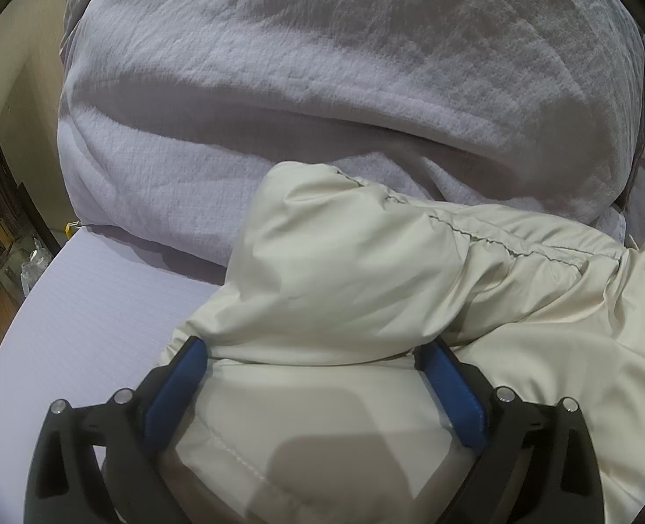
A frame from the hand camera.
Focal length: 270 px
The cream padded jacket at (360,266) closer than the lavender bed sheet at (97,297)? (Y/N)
Y
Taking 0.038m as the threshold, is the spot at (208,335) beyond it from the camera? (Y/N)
Y
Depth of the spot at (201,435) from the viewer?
0.068m
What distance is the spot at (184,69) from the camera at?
0.095m
